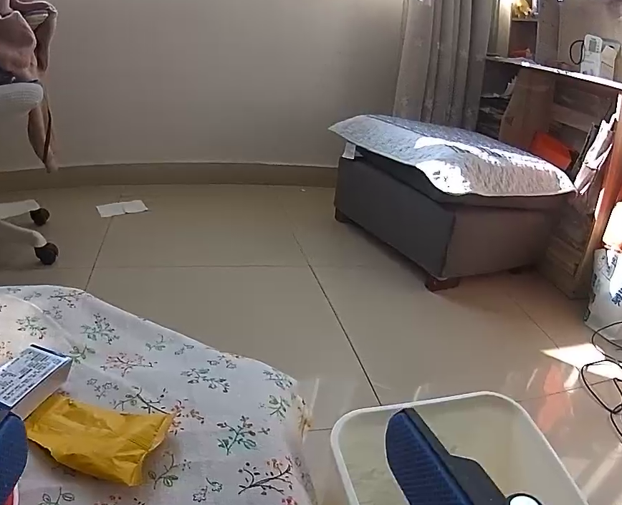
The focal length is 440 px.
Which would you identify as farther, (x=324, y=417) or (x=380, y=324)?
(x=380, y=324)

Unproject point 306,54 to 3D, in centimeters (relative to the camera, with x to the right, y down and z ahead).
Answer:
(1.5, -81.7, 171.2)

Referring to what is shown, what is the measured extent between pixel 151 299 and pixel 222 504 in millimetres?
783

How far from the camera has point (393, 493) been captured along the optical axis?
454 millimetres

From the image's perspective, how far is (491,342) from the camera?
3.272 feet

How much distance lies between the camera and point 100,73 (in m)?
1.52

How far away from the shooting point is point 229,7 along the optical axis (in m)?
1.55

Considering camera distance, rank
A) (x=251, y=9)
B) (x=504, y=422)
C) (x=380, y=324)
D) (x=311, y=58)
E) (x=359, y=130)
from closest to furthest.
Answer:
(x=504, y=422) → (x=380, y=324) → (x=359, y=130) → (x=251, y=9) → (x=311, y=58)

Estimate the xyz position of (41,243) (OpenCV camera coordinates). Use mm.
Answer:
(-711, -37, 1026)

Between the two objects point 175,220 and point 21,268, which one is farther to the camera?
point 175,220

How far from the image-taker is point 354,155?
56.71 inches

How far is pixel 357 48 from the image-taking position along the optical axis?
1749 mm

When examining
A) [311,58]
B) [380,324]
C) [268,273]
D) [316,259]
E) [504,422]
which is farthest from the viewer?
[311,58]

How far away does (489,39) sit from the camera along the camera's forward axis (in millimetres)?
1617

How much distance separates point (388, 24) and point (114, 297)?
5.161ft

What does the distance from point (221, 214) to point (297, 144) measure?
0.56m

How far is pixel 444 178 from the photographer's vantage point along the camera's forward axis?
103.2 cm

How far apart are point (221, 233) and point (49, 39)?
0.80m

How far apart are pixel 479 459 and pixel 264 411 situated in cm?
26.4

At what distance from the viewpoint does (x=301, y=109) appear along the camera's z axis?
5.940 ft

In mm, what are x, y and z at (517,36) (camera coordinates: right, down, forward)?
(1058, -1043, 1801)

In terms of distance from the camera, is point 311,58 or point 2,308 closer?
point 2,308

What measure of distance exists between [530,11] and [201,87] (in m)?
1.60
